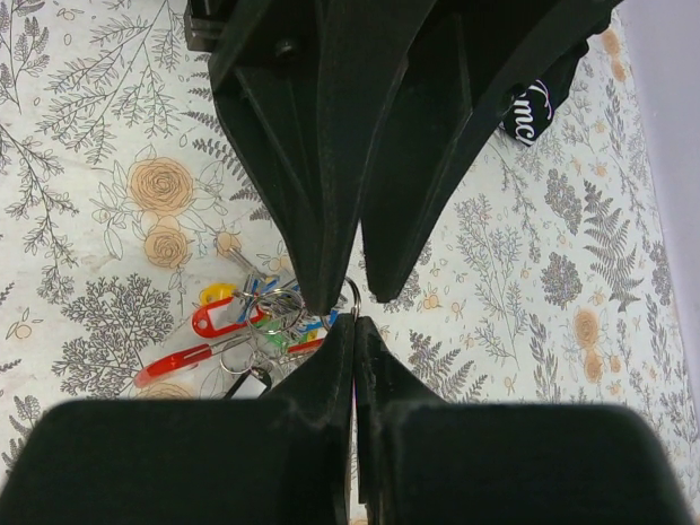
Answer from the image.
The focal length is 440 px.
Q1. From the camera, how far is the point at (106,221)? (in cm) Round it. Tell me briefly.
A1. Depth: 27 centimetres.

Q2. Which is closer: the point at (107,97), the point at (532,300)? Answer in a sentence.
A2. That would be the point at (107,97).

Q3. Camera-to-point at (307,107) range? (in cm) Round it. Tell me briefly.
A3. Looks like 12 centimetres.

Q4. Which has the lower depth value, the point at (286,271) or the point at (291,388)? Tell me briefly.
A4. The point at (291,388), it seems.

